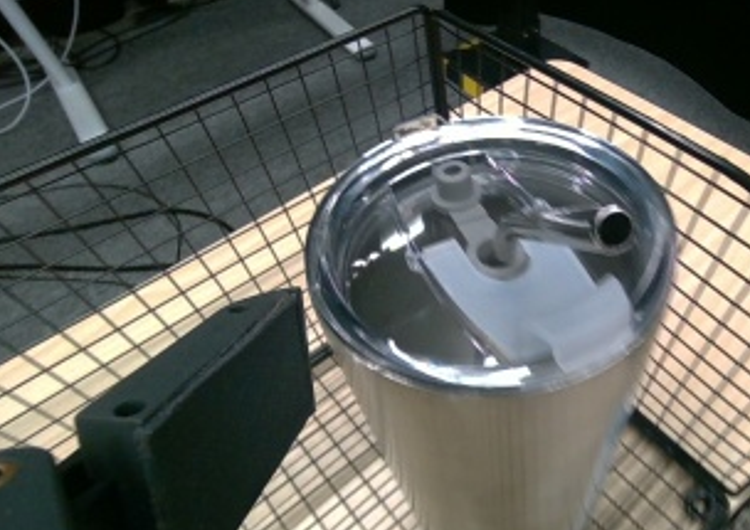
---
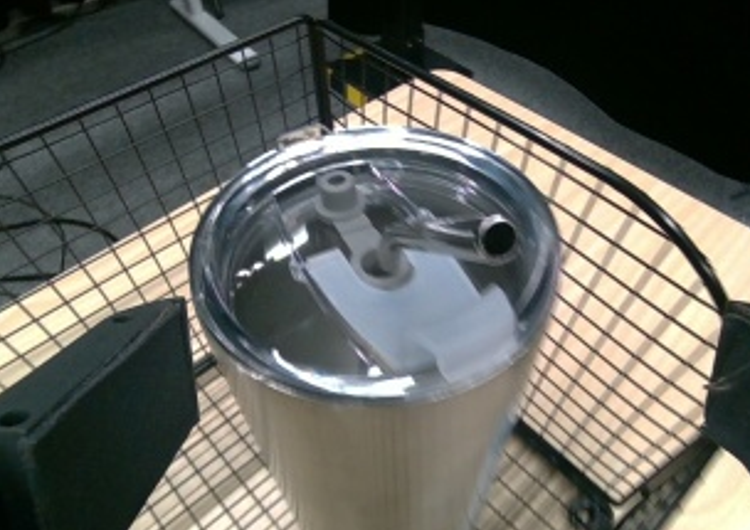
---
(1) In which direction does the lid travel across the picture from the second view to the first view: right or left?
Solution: Right
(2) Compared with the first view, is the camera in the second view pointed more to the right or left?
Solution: Right
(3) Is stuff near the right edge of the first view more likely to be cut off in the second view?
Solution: No
